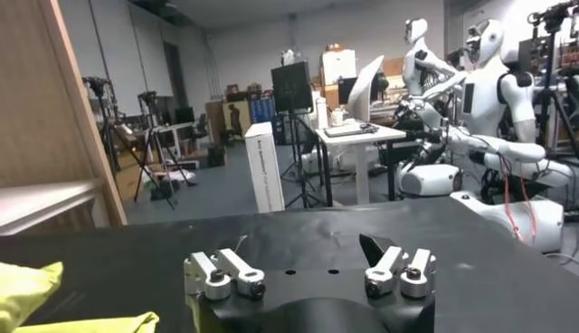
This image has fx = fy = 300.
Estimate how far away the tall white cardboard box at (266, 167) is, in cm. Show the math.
True span ≈ 11.4 cm
Edges: (251, 170), (277, 165)
Span in the image = √((277 - 251)² + (170 - 165)²) = 26 px
Depth = focal length · true span / span in the image = 300 · 11.4 / 26 = 131.5 cm
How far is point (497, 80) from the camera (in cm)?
156.7
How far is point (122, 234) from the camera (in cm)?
60.0
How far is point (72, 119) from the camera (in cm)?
146.1
